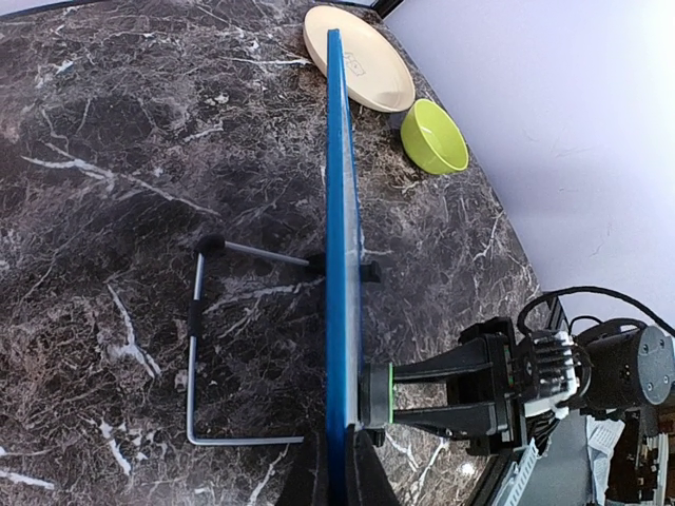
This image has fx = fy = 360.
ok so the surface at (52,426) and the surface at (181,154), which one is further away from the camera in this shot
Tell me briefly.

The surface at (181,154), by depth.

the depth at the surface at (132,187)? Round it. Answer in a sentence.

The surface at (132,187) sits about 25cm away.

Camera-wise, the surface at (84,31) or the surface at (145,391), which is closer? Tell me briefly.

The surface at (145,391), by the look of it.

